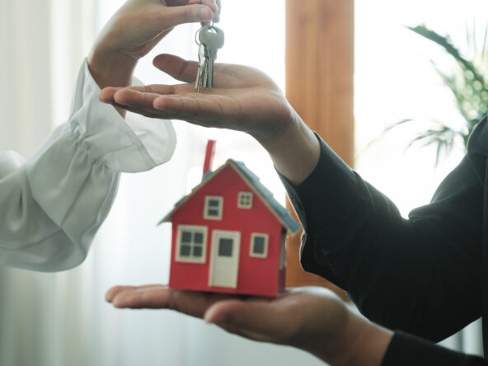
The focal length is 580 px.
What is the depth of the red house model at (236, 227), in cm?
64.3
